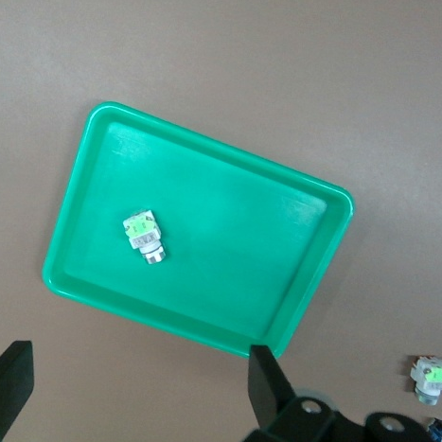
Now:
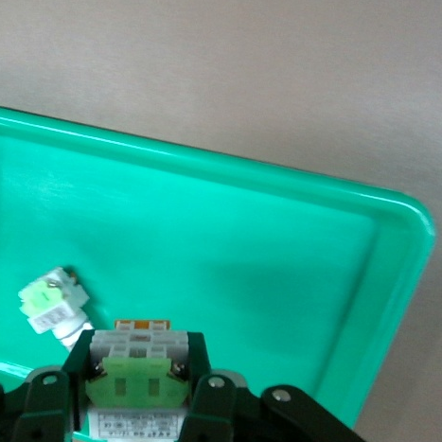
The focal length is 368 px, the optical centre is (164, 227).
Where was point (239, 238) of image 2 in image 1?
[256, 204]
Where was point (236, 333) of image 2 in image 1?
[245, 260]
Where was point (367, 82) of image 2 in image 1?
[331, 131]
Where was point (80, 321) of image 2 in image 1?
[158, 244]
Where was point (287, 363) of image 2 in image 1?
[270, 280]
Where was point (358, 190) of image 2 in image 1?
[322, 183]
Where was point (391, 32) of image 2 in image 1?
[344, 109]
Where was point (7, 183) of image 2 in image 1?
[122, 155]
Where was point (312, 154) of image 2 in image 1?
[300, 163]
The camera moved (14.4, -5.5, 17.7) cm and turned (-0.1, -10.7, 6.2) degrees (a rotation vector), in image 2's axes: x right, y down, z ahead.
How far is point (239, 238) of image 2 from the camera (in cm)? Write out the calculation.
Same point in image 1: (256, 204)
Lens distortion: small
With the camera's turn undone = (256, 204) rotated by (0.1, 10.7, -6.2) degrees = (330, 187)
Disparity in x = 330 - 239 = 91 px
Pixels from centre = 330 - 164 = 166 px
Depth = (focal length · move right - pixels from centre · move ahead) / disparity = (368 · 14.4 - 166 · 17.7) / 91 = (5299.2 - 2938.2) / 91 = 2361 / 91 = 25.9 cm
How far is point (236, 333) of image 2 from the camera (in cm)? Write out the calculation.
Same point in image 1: (245, 260)
Lens distortion: small
With the camera's turn undone = (245, 260) rotated by (0.1, 10.7, -6.2) degrees = (324, 248)
Disparity in x = 324 - 236 = 88 px
Pixels from centre = 324 - 164 = 160 px
Depth = (focal length · move right - pixels from centre · move ahead) / disparity = (368 · 14.4 - 160 · 17.7) / 88 = (5299.2 - 2832) / 88 = 2467.2 / 88 = 28.0 cm
